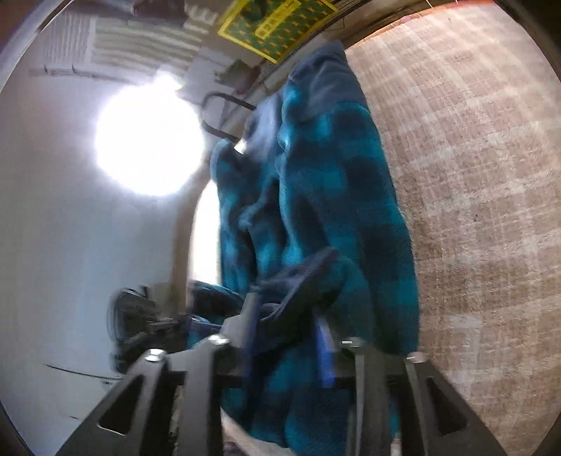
### How far back from the lens is pixel (392, 260)? In centimeters, please.
14 centimetres

### Which of these is closer to the viewer: pixel (253, 225) or pixel (164, 250)?
pixel (253, 225)

### Can you tell how far pixel (359, 104) is from the camera? In centimeters, please.
18 centimetres

### Depth comparison between pixel (172, 247) and pixel (320, 100): which is farther?
pixel (172, 247)

### Range to pixel (362, 203)? In centimeters, please.
16 centimetres

### From pixel (392, 260), how far is pixel (164, 250)? In centimeters, please.
261 centimetres

### I'd like to know the distance between pixel (320, 100) and pixel (253, 225). In centimeters, please.
17 centimetres

